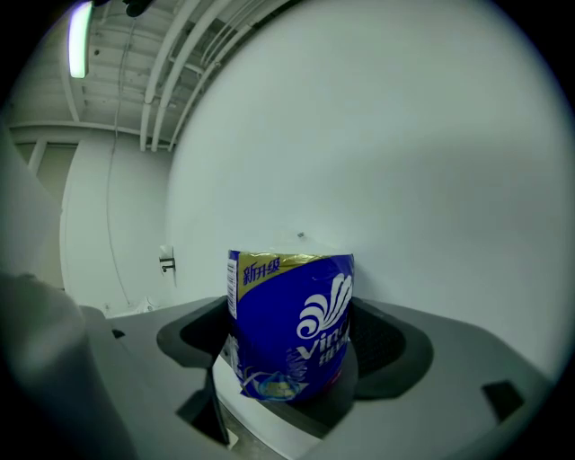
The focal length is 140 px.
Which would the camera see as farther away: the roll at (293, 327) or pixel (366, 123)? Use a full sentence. Comparing how far the roll at (293, 327) and pixel (366, 123) are from the camera, the farther is pixel (366, 123).
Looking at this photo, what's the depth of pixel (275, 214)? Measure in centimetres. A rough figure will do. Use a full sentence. Relative to the camera, pixel (275, 214) sits at a depth of 19cm.
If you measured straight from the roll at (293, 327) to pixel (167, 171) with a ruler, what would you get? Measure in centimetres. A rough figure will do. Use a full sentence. Taking depth into account, the roll at (293, 327) and pixel (167, 171) are 245cm apart.
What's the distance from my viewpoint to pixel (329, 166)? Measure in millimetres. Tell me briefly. Pixel (329, 166) sits 138mm from the camera.
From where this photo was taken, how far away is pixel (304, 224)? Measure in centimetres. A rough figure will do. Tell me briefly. Along the camera's viewing axis, pixel (304, 224) is 16cm out.
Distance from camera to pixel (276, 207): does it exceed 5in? yep
